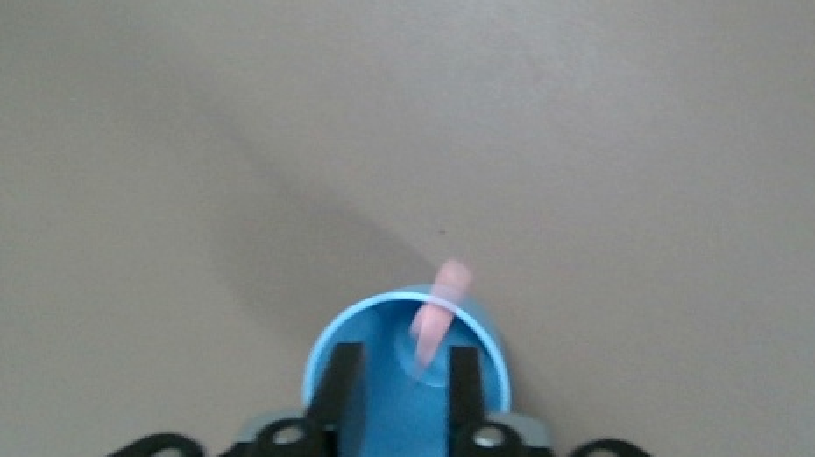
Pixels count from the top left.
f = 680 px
**Question:** How far is the pink chopstick from where the fingertips are in cm?
**Answer:** about 12.5 centimeters

